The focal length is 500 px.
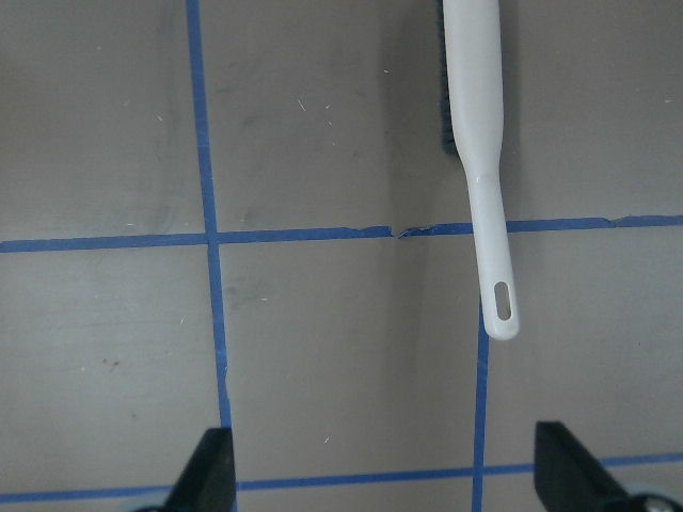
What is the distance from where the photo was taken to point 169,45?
38.7cm

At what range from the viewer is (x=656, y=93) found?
41.2 cm

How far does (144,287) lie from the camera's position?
42.7 centimetres

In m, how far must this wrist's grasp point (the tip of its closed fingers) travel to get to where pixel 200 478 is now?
0.064

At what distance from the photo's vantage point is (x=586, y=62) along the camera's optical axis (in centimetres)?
40.5

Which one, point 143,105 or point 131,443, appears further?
point 131,443

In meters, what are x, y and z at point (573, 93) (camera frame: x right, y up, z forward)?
(0.191, 0.136, 0.410)

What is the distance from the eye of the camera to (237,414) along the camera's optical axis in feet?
1.498

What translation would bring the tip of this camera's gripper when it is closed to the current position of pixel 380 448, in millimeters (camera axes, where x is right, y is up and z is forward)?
(23, -124, 311)

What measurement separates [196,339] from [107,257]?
103 mm

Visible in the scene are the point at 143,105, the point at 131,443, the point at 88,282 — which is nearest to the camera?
the point at 143,105

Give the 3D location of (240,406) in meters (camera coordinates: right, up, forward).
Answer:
(-0.094, -0.137, 0.455)

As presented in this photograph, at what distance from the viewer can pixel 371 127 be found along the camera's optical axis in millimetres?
408

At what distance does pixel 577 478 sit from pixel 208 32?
387 millimetres

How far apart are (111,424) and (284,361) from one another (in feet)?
0.556

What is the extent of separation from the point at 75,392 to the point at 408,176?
352mm

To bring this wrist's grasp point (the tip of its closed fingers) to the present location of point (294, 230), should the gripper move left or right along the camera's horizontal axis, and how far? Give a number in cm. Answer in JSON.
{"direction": "left", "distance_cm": 5.4}

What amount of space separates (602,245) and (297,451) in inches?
13.26

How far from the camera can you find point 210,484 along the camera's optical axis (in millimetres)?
121

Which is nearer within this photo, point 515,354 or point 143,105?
point 143,105

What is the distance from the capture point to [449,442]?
47.4 cm

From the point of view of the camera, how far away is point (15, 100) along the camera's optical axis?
0.389 meters

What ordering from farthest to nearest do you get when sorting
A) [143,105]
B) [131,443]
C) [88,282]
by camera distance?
[131,443]
[88,282]
[143,105]

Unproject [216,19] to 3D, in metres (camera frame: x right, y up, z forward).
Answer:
(-0.099, 0.185, 0.384)

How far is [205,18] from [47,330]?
11.60 inches

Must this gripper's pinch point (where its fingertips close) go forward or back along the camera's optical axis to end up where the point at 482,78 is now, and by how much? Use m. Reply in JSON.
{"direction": "forward", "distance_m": 0.191}
